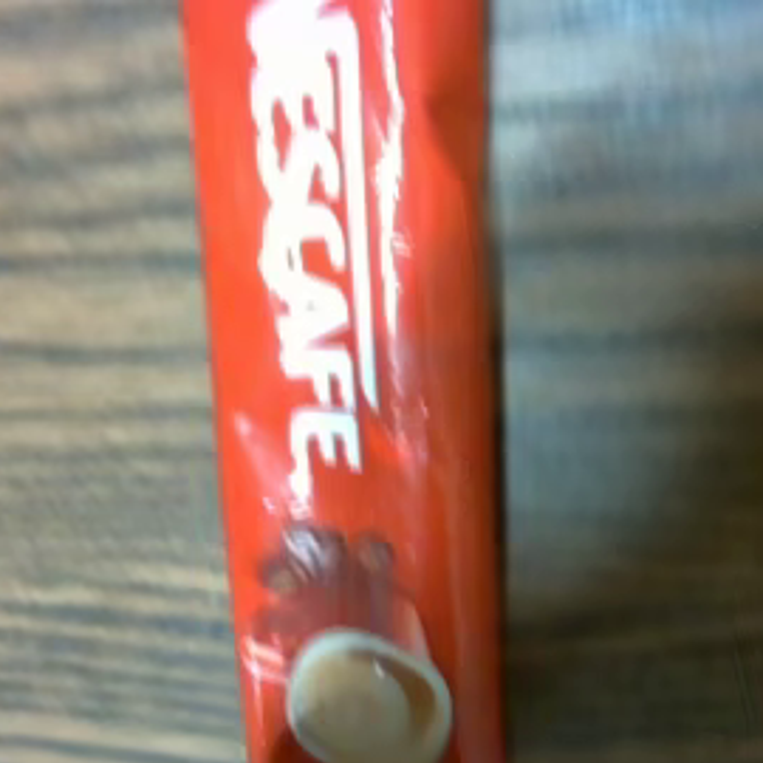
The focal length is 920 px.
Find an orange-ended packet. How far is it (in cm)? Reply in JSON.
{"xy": [334, 83], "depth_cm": 7.9}
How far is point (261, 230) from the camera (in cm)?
8.3
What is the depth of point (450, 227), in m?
0.082
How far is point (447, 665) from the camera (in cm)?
9.2
